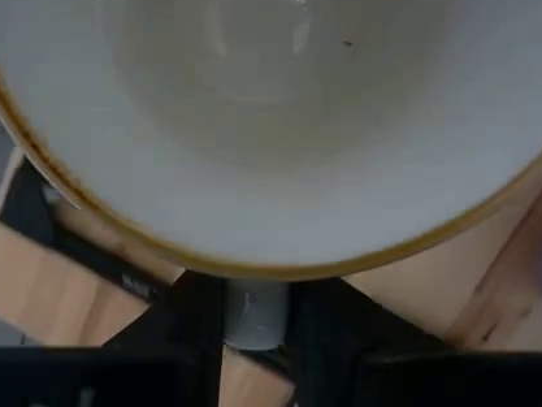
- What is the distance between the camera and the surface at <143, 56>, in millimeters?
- approximately 102 millimeters
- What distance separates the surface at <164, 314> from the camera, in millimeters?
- approximately 69 millimeters
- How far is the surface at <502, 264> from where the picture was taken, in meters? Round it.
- approximately 0.37 meters
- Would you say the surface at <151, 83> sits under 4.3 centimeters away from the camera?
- no
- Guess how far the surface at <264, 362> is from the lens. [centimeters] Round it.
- approximately 39 centimeters
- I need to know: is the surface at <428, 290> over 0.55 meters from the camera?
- no
